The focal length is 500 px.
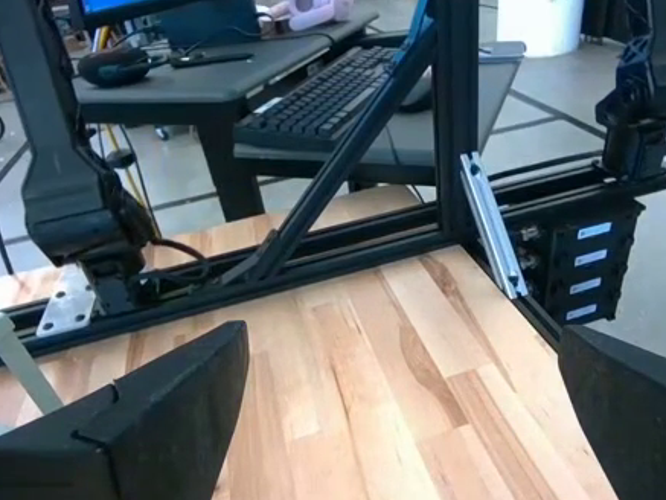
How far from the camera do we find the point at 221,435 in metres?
0.09

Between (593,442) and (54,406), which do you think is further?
(54,406)

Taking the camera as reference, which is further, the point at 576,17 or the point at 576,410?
the point at 576,17

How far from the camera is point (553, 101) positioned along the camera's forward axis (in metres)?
3.19

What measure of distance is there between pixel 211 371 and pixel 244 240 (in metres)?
0.54

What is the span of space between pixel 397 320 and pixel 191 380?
0.39m

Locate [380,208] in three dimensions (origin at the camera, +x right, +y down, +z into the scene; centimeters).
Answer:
(6.1, -5.3, 63.1)

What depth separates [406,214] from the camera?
575 millimetres

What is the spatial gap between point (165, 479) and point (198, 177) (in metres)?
2.94

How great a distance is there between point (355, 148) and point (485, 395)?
9.69 inches

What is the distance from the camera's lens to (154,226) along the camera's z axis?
53.1 cm

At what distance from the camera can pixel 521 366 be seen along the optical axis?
388 millimetres

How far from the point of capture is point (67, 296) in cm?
52.6

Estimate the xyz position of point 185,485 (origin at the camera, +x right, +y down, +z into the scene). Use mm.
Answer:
(-23, 37, 78)

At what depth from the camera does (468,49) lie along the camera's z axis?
436mm

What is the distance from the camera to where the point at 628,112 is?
0.53 meters

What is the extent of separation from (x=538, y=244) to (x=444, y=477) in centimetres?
34.9

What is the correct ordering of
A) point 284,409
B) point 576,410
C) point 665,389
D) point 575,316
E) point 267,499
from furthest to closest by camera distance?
point 575,316 → point 284,409 → point 267,499 → point 576,410 → point 665,389

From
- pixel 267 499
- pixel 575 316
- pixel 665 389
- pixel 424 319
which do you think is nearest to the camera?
pixel 665 389

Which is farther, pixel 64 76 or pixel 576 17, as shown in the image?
pixel 576 17

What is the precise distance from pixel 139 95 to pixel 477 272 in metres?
0.56

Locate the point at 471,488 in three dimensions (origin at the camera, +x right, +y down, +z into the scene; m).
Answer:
(0.090, 0.155, 0.312)

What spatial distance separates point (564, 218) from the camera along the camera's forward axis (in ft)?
1.84
